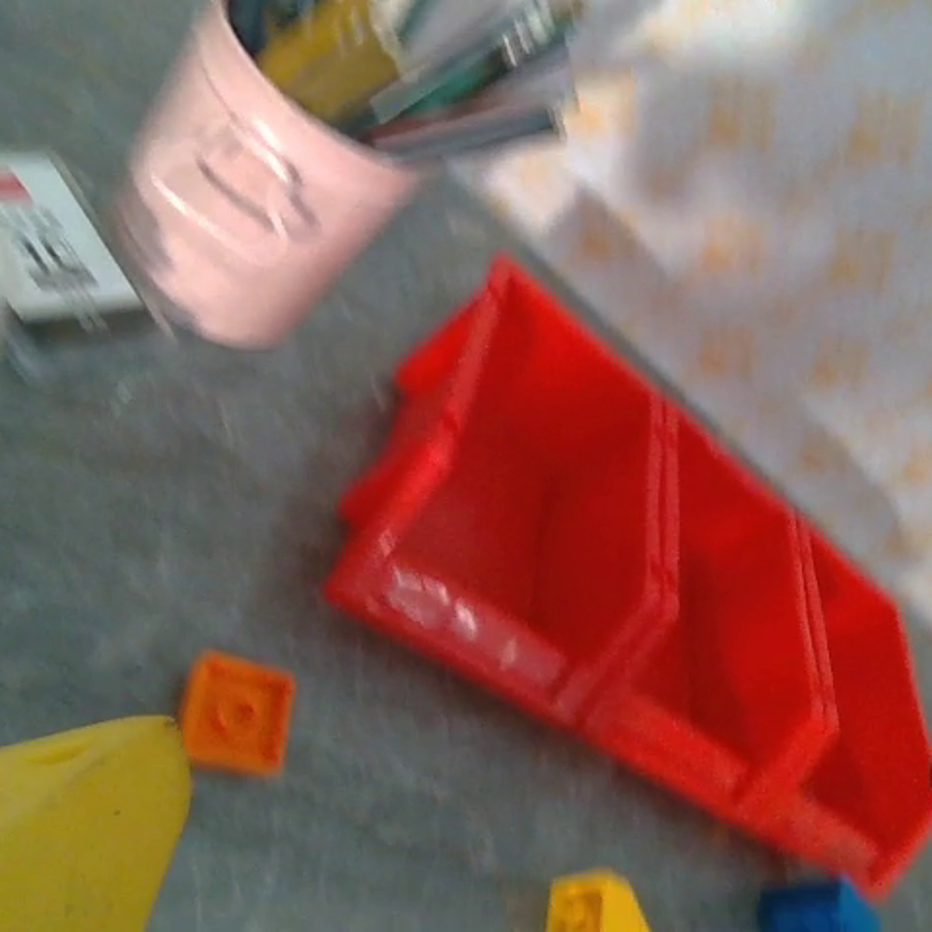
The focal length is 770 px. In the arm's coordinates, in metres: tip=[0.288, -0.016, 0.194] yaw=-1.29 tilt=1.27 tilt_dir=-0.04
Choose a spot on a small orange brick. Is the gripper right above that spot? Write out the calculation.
Small orange brick: at (237, 711)
Where the gripper would land: (62, 926)
Error right in the picture ≈ 0.026 m
Error up in the picture ≈ 0.062 m
Picture right, in the arm's axes = (cos(yaw), sin(yaw)) = (cos(-1.29), sin(-1.29)) = (0.277, -0.961)
Picture up, in the arm's axes = (-sin(yaw), cos(yaw)) = (0.961, 0.277)
Move = error right × picture right + error up × picture up = 0.026 × (0.277, -0.961) + 0.062 × (0.961, 0.277) = (0.067, -0.008) m
Target = tip + move = (0.288, -0.016) + (0.067, -0.008) = (0.355, -0.024) m
Distance to move = √(0.067² + (-0.008)²) = 0.067 m
Lined up (within 0.02 m)? 0.067 ≥ 0.02, so no
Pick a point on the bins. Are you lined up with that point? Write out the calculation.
Bins: at (614, 583)
Where the gripper would land: (62, 926)
Error right in the picture ≈ 0.168 m
Error up in the picture ≈ 0.149 m
Picture right, in the arm's axes = (cos(yaw), sin(yaw)) = (cos(-1.29), sin(-1.29)) = (0.277, -0.961)
Picture up, in the arm's axes = (-sin(yaw), cos(yaw)) = (0.961, 0.277)
Move = error right × picture right + error up × picture up = 0.168 × (0.277, -0.961) + 0.149 × (0.961, 0.277) = (0.190, -0.120) m
Target = tip + move = (0.288, -0.016) + (0.190, -0.120) = (0.478, -0.136) m
Distance to move = √(0.190² + (-0.120)²) = 0.225 m
Lined up (within 0.02 m)? 0.225 ≥ 0.02, so no
